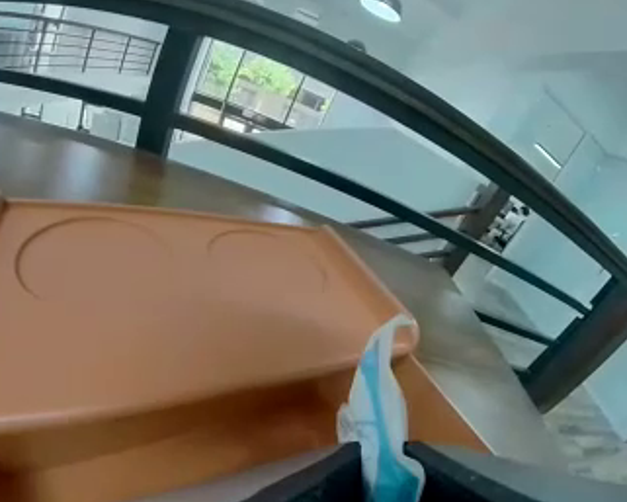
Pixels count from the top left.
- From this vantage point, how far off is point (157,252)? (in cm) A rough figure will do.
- 18 cm
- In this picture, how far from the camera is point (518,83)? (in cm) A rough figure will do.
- 314 cm
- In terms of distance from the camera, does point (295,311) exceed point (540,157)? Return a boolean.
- False
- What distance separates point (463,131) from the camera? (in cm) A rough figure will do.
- 53 cm
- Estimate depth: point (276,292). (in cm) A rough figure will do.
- 18 cm
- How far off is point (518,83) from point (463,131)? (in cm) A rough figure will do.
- 404 cm
